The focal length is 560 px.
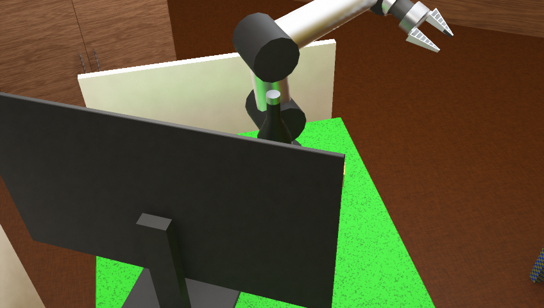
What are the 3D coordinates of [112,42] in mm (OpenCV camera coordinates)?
(-681, -478, 2396)

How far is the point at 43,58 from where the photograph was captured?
90.92 inches

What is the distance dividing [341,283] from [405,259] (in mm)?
154

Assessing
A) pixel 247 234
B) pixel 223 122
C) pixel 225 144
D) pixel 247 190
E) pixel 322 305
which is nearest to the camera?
pixel 225 144

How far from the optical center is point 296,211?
2.765 ft

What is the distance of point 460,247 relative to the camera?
238.9 centimetres

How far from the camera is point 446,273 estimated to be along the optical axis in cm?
229.6

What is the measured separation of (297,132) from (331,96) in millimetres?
371

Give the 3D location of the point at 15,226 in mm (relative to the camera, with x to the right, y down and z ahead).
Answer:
(-1161, 326, 2535)

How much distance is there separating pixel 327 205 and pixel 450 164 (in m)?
2.10

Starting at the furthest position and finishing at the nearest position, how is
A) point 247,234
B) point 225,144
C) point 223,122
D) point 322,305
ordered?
point 223,122 > point 322,305 > point 247,234 > point 225,144

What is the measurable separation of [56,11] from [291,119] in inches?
53.90

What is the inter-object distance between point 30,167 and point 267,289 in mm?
467

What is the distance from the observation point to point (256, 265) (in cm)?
96.8

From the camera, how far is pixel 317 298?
981 mm

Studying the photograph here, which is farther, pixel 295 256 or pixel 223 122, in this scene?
pixel 223 122

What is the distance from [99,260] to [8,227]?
1.53 meters

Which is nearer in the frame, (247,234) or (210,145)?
(210,145)

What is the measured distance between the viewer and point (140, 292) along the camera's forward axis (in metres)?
1.16

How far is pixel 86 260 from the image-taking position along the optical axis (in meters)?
2.39

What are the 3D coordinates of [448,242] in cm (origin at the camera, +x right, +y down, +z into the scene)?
(75.9, 38.2, 240.8)

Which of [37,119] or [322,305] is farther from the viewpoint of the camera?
[322,305]

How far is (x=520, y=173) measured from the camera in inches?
106.48
